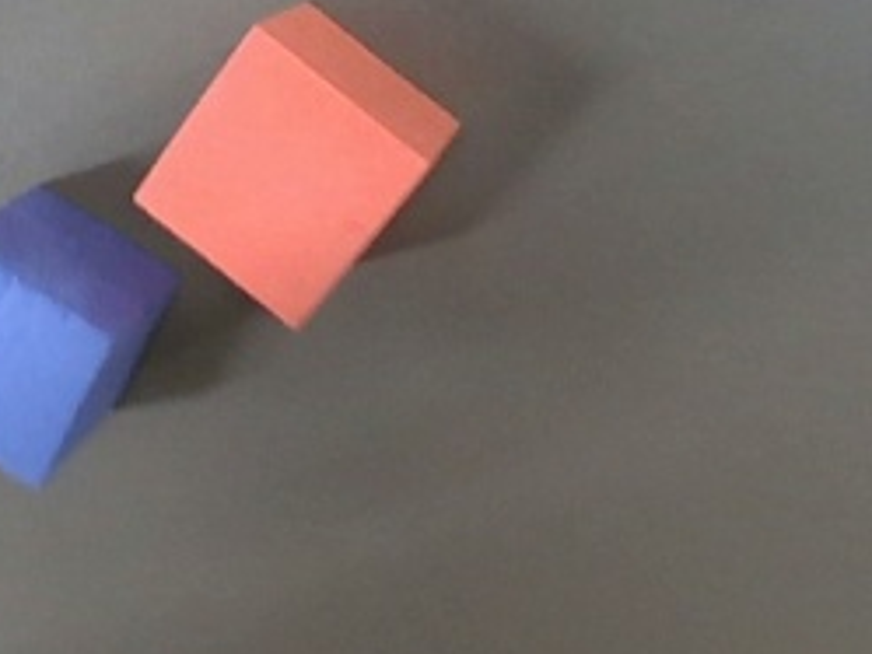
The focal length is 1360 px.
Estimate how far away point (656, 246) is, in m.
0.412
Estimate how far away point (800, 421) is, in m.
0.418
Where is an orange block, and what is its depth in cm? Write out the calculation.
Pixel: (295, 162)
Opposite edges: (208, 264), (376, 58)
Apparent span = √((376 − 208)² + (264 − 58)²) = 266 px
Real span ≈ 7.8 cm
Distance = focal length × real span / apparent span = 1360 × 7.8 / 266 = 39.9 cm
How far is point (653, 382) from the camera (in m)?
0.425
